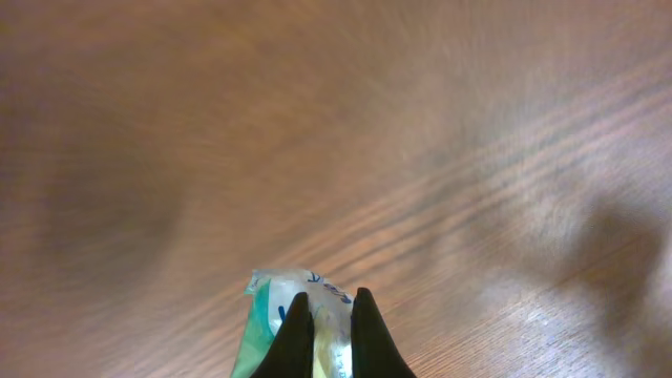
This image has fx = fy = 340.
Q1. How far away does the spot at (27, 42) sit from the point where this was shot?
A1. That's 0.149 meters.

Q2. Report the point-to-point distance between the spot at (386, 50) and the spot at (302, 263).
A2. Estimated: 0.119 meters.

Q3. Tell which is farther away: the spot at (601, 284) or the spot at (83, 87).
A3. The spot at (601, 284) is more distant.

